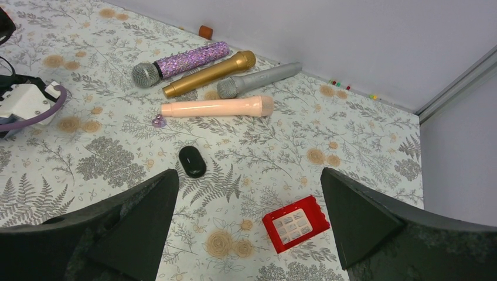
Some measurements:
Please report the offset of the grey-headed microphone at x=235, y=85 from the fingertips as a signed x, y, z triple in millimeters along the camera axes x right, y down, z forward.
(-33, -145, 402)
